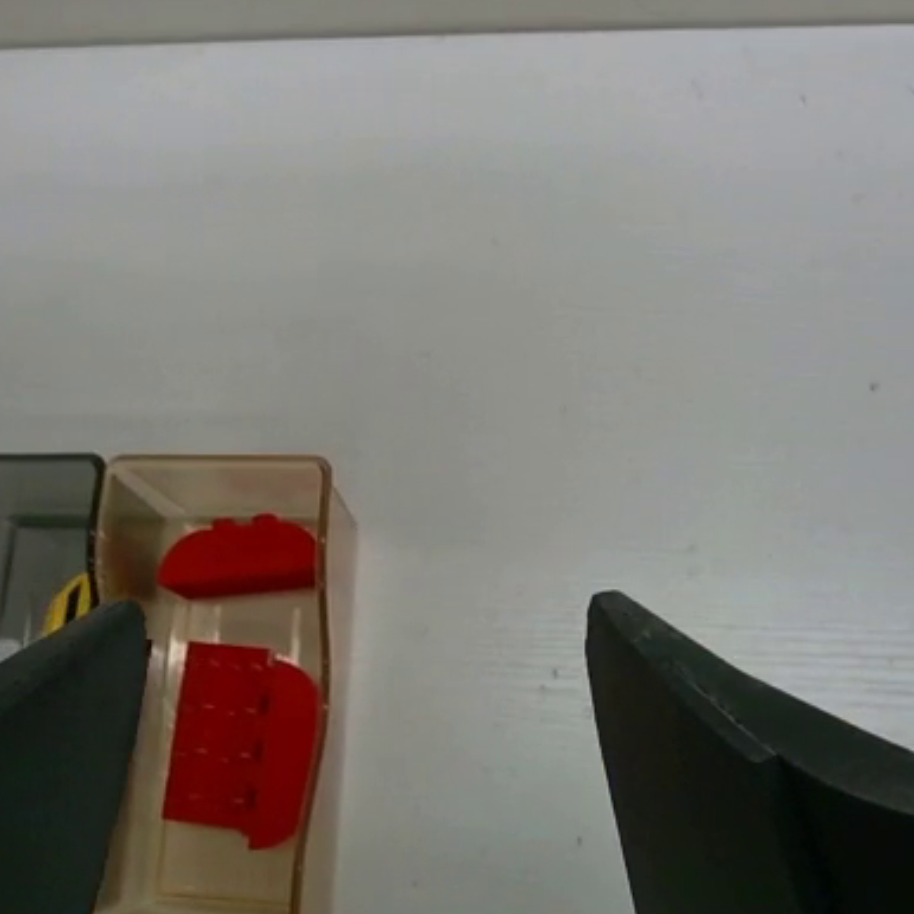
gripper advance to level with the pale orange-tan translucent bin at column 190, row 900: 23 millimetres
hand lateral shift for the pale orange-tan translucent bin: Left: 70 millimetres
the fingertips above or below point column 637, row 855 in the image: Above
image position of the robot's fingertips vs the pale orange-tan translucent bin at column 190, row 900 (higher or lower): Higher
